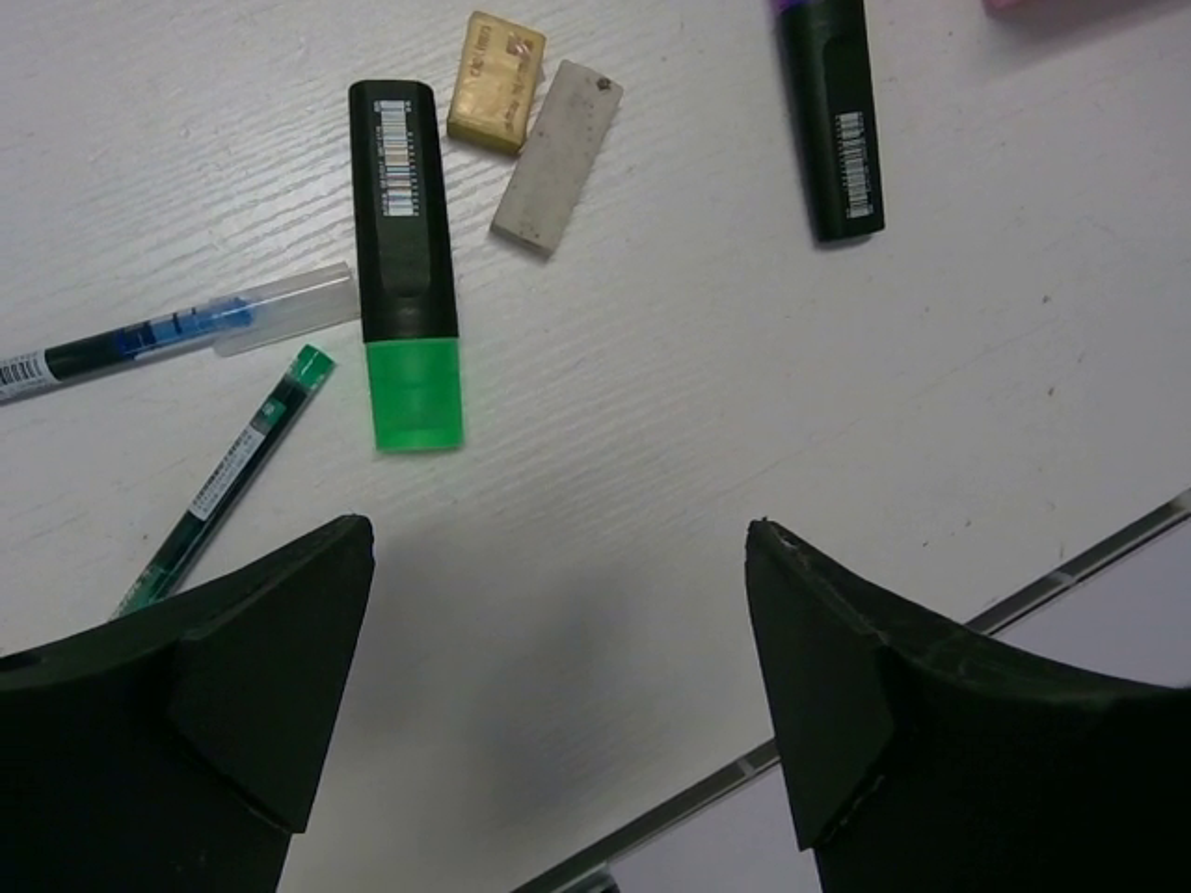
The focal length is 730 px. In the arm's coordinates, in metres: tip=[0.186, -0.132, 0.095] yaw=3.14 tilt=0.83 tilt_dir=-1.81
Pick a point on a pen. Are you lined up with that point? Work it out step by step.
Pen: pixel (311, 367)
Spot straight below the gripper: (499, 484)
Error right in the picture ≈ -0.055 m
Error up in the picture ≈ 0.037 m
Picture right, in the arm's axes = (cos(yaw), sin(yaw)) = (cos(3.14), sin(3.14)) = (-1.000, 0.002)
Picture up, in the arm's axes = (-sin(yaw), cos(yaw)) = (-0.002, -1.000)
Move = error right · picture right + error up · picture up = -0.055 · (-1.000, 0.002) + 0.037 · (-0.002, -1.000) = (0.055, -0.037) m
New position = tip + move = (0.186, -0.132) + (0.055, -0.037) = (0.241, -0.169) m
Distance to move = √(0.055² + (-0.037)²) = 0.066 m
Lined up (within 0.02 m)? 0.066 ≥ 0.02, so no
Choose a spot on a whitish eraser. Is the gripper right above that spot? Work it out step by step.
Whitish eraser: pixel (581, 103)
Spot straight below the gripper: (499, 484)
Error right in the picture ≈ 0.024 m
Error up in the picture ≈ 0.114 m
Picture right, in the arm's axes = (cos(yaw), sin(yaw)) = (cos(3.14), sin(3.14)) = (-1.000, 0.002)
Picture up, in the arm's axes = (-sin(yaw), cos(yaw)) = (-0.002, -1.000)
Move = error right · picture right + error up · picture up = 0.024 · (-1.000, 0.002) + 0.114 · (-0.002, -1.000) = (-0.024, -0.114) m
New position = tip + move = (0.186, -0.132) + (-0.024, -0.114) = (0.162, -0.246) m
Distance to move = √((-0.024)² + (-0.114)²) = 0.116 m
Lined up (within 0.02 m)? 0.116 ≥ 0.02, so no
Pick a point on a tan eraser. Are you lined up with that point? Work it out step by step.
Tan eraser: pixel (503, 51)
Spot straight below the gripper: (499, 484)
Error right in the picture ≈ 0.001 m
Error up in the picture ≈ 0.126 m
Picture right, in the arm's axes = (cos(yaw), sin(yaw)) = (cos(3.14), sin(3.14)) = (-1.000, 0.002)
Picture up, in the arm's axes = (-sin(yaw), cos(yaw)) = (-0.002, -1.000)
Move = error right · picture right + error up · picture up = 0.001 · (-1.000, 0.002) + 0.126 · (-0.002, -1.000) = (-0.001, -0.126) m
New position = tip + move = (0.186, -0.132) + (-0.001, -0.126) = (0.185, -0.258) m
Distance to move = √((-0.001)² + (-0.126)²) = 0.126 m
Lined up (within 0.02 m)? 0.126 ≥ 0.02, so no
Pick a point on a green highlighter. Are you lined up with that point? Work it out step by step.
Green highlighter: pixel (402, 227)
Spot straight below the gripper: (499, 484)
Error right in the picture ≈ -0.028 m
Error up in the picture ≈ 0.076 m
Picture right, in the arm's axes = (cos(yaw), sin(yaw)) = (cos(3.14), sin(3.14)) = (-1.000, 0.002)
Picture up, in the arm's axes = (-sin(yaw), cos(yaw)) = (-0.002, -1.000)
Move = error right · picture right + error up · picture up = -0.028 · (-1.000, 0.002) + 0.076 · (-0.002, -1.000) = (0.028, -0.076) m
New position = tip + move = (0.186, -0.132) + (0.028, -0.076) = (0.214, -0.208) m
Distance to move = √(0.028² + (-0.076)²) = 0.081 m
Lined up (within 0.02 m)? 0.081 ≥ 0.02, so no
